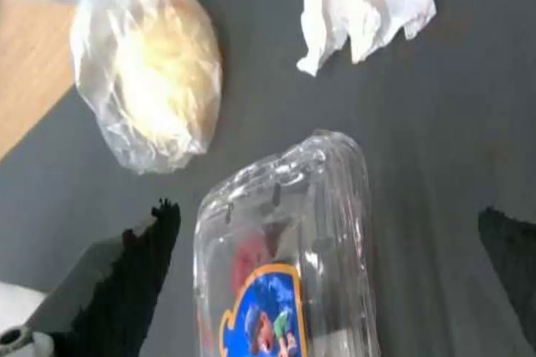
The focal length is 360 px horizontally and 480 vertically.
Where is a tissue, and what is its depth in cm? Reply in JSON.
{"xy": [364, 4], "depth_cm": 18.4}
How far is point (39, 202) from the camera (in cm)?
39.9
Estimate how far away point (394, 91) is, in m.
0.18
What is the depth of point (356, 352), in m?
0.14
